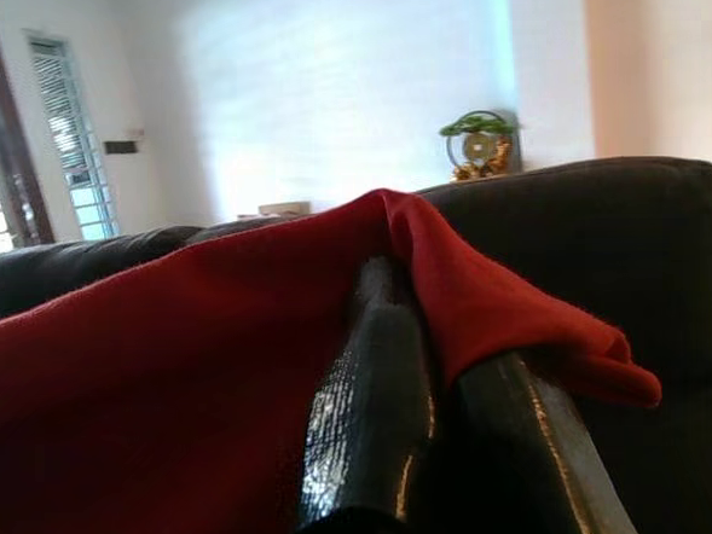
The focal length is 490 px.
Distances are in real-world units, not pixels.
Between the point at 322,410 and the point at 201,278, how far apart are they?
0.162 feet

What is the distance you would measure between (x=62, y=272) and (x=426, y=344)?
0.911 metres

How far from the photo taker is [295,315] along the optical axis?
9.8 cm

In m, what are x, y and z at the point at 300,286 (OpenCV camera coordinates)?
(-0.011, 0.004, 0.099)

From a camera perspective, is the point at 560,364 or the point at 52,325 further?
the point at 52,325

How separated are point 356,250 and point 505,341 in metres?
0.043

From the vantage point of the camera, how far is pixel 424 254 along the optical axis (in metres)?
0.079

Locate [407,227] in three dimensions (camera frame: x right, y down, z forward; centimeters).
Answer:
(1.0, -0.7, 9.0)

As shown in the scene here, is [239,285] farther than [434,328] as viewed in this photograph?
Yes

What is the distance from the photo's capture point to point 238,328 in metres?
0.096

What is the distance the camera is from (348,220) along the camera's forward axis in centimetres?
10.0

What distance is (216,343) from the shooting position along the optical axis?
3.74 inches

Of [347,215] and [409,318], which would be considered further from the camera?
[347,215]

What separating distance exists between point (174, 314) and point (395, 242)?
45 mm

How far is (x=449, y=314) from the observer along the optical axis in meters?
0.067

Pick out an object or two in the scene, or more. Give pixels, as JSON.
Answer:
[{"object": "pale wall", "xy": [330, 91]}, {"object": "louvred window", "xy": [73, 139]}]

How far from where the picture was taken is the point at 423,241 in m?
0.082

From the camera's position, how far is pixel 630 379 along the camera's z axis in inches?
2.68
